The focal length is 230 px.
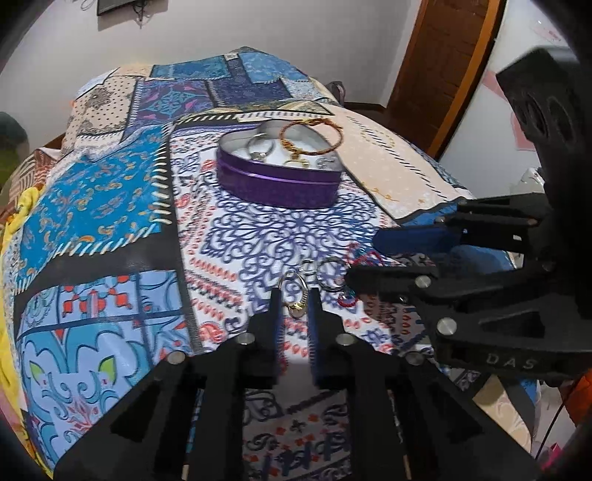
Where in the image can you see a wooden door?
(443, 63)

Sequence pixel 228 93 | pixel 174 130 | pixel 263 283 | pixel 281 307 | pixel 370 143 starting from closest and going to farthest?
pixel 281 307, pixel 263 283, pixel 174 130, pixel 370 143, pixel 228 93

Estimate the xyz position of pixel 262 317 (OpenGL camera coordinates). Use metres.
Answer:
(-0.015, -0.035, -0.096)

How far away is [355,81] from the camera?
156.2 cm

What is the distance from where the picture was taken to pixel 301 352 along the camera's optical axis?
10.5cm

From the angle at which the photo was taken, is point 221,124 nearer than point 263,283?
No

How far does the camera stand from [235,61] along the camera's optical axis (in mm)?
546

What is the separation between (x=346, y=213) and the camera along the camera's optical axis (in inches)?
6.85

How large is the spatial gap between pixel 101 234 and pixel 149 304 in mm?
82

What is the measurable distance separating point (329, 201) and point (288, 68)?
673mm

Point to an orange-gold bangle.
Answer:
(312,138)

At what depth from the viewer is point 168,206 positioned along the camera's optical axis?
6.24 inches

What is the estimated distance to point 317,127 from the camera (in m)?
0.274

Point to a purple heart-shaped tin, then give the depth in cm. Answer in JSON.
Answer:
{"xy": [278, 181], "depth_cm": 15.1}

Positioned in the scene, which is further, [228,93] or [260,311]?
[228,93]

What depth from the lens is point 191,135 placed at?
0.209m

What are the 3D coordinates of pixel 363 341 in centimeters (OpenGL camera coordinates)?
(2.5, -3.9, -7.6)

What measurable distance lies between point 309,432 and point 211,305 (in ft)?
0.285

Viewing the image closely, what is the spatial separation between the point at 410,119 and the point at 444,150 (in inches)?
33.93

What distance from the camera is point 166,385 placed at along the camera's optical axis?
0.051 meters
